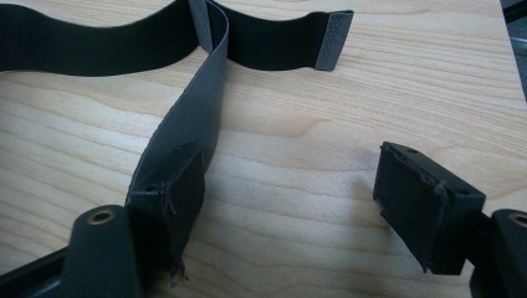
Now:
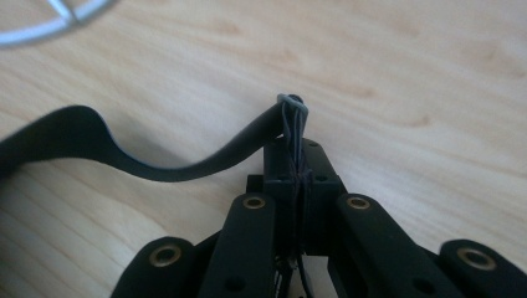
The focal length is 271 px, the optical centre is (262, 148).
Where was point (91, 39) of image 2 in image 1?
out of view
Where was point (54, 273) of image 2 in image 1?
[0, 147]
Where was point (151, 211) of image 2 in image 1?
[85, 92]
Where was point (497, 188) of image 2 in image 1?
[388, 25]
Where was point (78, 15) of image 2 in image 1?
out of view
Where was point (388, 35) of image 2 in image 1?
out of view
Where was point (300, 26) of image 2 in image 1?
out of view
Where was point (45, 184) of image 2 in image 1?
out of view
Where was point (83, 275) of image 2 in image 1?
[27, 143]
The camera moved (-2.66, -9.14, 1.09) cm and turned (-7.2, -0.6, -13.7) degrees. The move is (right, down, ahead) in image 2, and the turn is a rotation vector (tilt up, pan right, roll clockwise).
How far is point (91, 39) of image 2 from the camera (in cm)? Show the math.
Same point in image 1: out of view, so can't triangulate
Depth ~ 14.7 cm
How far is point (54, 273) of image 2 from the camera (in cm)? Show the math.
Same point in image 1: (0, 147)
Lens distortion: small
Without the rotation = (0, 147) rotated by (7.2, 0.6, 13.7) degrees = (11, 50)
Disparity in y = 50 - 273 = -223 px
Pixels from centre = 50 - 148 = -98 px
Depth = (focal length * move down - pixels from centre * move ahead) / disparity = (271 * (-9.14) - (-98) * 1.09) / (-223) = (-2476.94 - (-106.82)) / (-223) = -2370.12 / (-223) = 10.6 cm
